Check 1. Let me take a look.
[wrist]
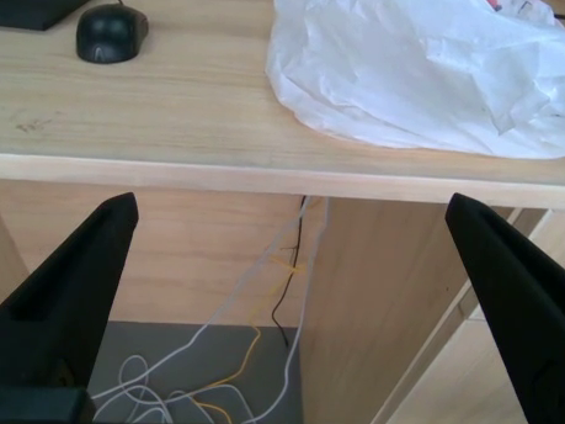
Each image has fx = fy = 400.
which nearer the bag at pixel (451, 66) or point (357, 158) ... the bag at pixel (451, 66)
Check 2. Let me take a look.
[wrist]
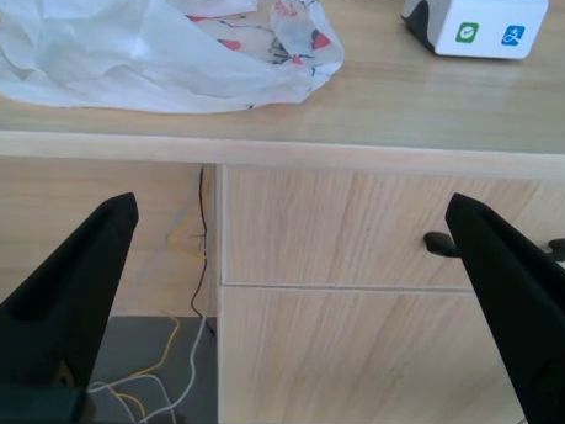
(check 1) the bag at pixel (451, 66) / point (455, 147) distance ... 6.7 centimetres
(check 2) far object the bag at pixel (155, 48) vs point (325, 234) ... point (325, 234)
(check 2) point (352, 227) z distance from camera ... 30.8 centimetres
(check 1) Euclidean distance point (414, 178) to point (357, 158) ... 3.6 centimetres
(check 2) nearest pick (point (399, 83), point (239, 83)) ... point (239, 83)
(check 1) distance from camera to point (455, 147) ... 25.9 centimetres
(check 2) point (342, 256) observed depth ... 32.7 centimetres
